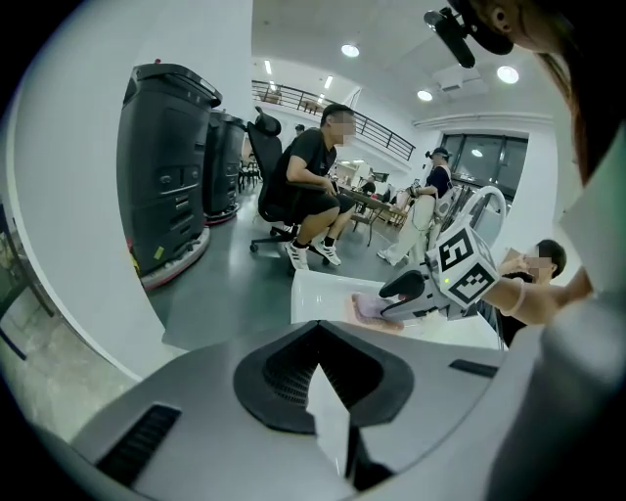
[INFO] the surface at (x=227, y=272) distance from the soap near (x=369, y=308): 89.4 centimeters.
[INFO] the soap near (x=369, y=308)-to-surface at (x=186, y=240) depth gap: 45.4 centimeters.
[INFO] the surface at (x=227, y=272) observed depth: 86.1 centimeters.
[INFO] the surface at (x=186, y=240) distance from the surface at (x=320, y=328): 98.8 centimeters.
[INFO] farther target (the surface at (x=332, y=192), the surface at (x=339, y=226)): The surface at (x=339, y=226).
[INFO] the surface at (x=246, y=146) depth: 357.7 centimeters.
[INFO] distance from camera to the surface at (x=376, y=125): 448.7 centimeters.
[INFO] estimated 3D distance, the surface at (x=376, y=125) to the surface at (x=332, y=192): 608.7 centimeters.
